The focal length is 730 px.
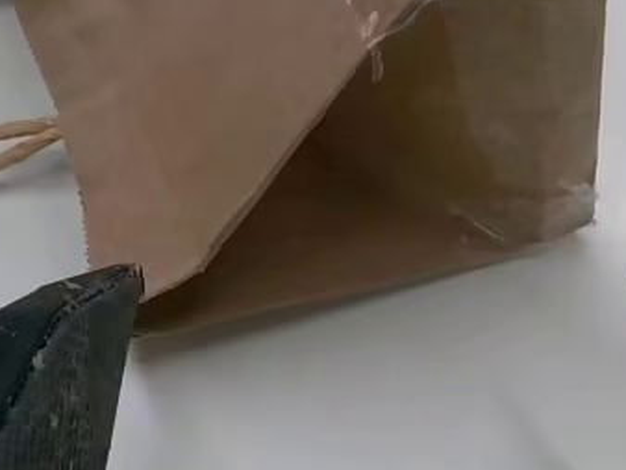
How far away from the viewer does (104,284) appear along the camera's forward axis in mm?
91

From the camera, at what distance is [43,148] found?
18.3 cm

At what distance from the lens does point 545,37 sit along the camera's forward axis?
136mm

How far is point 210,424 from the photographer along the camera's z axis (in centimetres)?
14.8

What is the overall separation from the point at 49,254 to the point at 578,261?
0.13m

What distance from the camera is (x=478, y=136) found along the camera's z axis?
158 millimetres

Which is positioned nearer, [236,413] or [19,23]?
[236,413]

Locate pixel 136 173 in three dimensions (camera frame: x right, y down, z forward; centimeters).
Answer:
(-3.8, -1.3, 15.7)

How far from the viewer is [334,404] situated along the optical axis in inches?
6.11

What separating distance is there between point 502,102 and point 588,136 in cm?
2.7

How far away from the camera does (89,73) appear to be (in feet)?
0.60

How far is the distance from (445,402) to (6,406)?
4.41 inches

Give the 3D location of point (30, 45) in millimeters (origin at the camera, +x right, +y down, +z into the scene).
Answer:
(-79, -53, 202)

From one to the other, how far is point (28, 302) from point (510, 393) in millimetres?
114

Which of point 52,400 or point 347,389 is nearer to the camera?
point 52,400

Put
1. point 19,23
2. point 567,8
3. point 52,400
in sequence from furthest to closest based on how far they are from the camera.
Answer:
point 19,23 > point 567,8 > point 52,400

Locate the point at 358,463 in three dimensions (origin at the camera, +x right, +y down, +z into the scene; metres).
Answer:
(0.009, 0.046, 0.149)

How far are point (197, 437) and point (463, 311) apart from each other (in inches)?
2.69

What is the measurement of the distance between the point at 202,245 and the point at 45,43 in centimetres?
9.8

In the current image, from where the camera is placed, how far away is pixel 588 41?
5.53 inches

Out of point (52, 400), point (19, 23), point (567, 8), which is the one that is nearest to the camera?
point (52, 400)

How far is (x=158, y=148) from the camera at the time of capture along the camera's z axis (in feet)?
0.51

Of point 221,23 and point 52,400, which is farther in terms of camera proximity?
point 221,23
